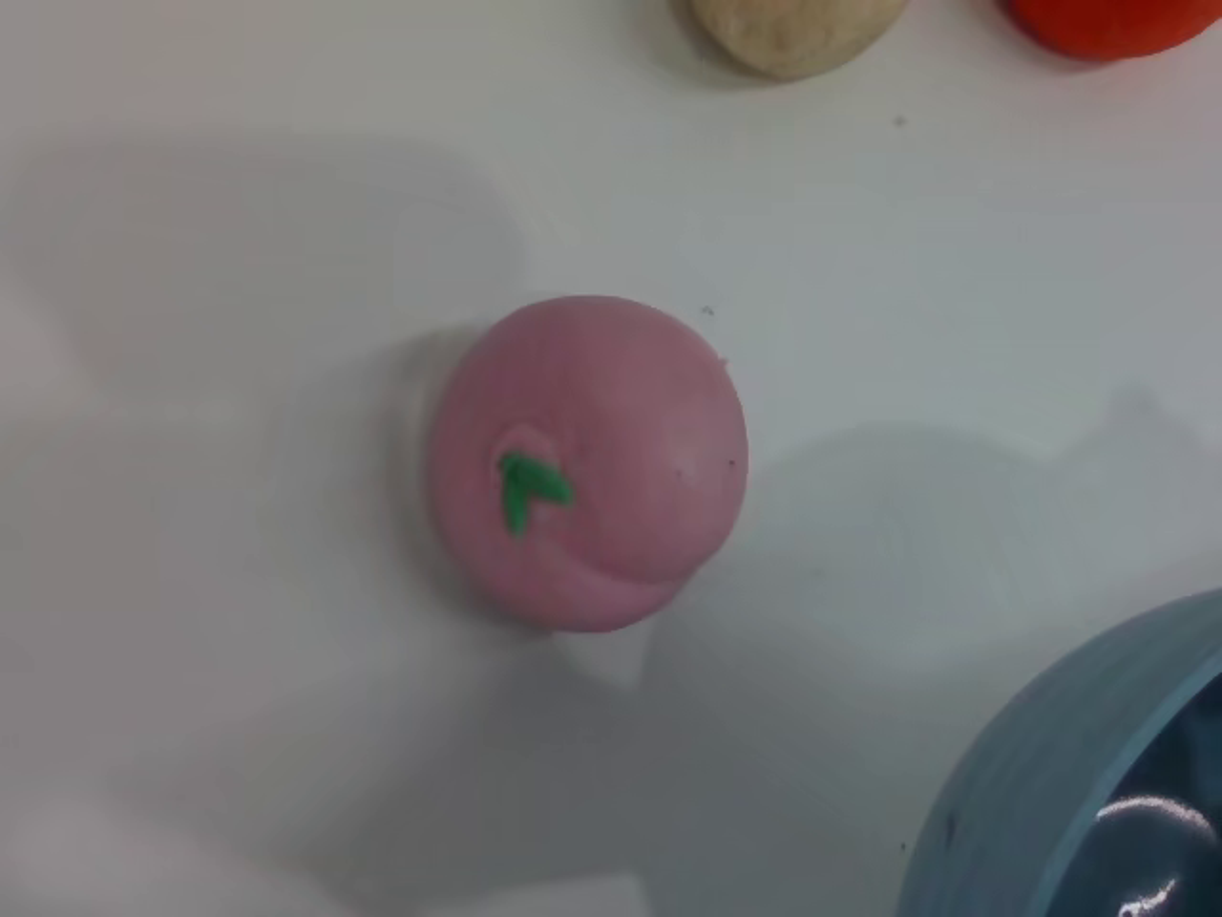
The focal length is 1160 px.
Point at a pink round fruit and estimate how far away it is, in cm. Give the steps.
Pixel: (583, 461)
Edge pixels: (474, 580), (697, 336)
Size in pixels = √((697 − 474)² + (580 − 336)²) = 331 px
Physical size ≈ 6.3 cm
Depth = focal length × physical size ÷ size in pixels = 1160 × 6.3 ÷ 331 = 22.1 cm
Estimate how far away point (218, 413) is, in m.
0.234
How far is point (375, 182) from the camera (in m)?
0.255
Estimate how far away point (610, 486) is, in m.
0.205
